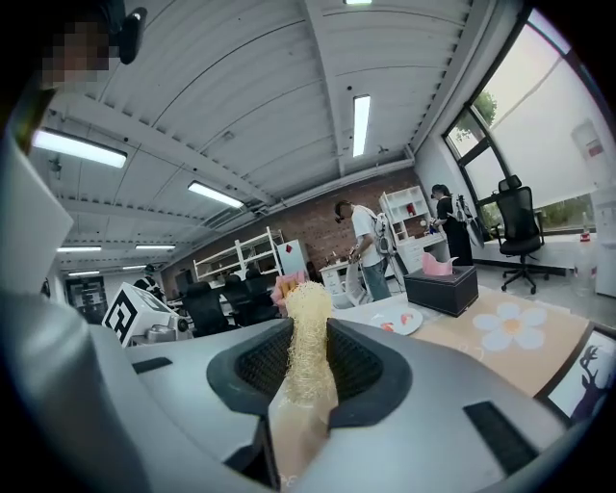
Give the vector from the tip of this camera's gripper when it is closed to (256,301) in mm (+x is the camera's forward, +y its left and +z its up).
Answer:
(2158, 911, -840)

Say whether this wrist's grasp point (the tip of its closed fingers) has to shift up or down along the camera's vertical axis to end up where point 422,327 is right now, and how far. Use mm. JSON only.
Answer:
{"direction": "down", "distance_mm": 153}

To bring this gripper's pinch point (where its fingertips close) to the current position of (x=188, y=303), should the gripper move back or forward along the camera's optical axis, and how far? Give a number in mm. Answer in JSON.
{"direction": "forward", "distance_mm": 1384}

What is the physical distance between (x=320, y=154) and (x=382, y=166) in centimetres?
150.6

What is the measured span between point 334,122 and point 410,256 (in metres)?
2.70

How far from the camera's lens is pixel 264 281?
2.96 m

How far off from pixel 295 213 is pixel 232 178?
186.2 cm

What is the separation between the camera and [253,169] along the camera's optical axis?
2456 mm

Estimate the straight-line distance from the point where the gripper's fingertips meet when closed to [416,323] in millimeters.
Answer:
383

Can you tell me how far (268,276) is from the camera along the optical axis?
11.961 feet

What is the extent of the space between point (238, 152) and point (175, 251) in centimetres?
475.6

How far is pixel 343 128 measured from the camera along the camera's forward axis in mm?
1999

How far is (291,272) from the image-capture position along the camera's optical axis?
3220mm

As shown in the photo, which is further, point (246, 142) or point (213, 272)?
point (213, 272)

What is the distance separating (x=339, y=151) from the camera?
2389 mm

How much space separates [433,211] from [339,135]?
110.24 inches

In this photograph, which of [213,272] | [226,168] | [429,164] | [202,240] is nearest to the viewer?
[226,168]

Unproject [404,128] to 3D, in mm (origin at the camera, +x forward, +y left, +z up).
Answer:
(2105, -1861, 2396)

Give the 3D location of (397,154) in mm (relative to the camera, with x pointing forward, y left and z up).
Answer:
(3025, -2193, 2411)

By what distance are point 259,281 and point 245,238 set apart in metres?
1.95

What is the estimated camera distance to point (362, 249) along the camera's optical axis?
1.41 metres

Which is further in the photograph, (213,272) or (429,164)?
(213,272)

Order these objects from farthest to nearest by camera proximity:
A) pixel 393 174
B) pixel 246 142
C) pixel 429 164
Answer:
pixel 393 174 > pixel 429 164 > pixel 246 142

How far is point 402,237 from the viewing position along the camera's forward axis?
2.98 m

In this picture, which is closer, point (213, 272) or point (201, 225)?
point (201, 225)

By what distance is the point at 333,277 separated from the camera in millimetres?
3081

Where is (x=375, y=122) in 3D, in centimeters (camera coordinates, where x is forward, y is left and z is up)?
(193.7, -112.1, 219.2)
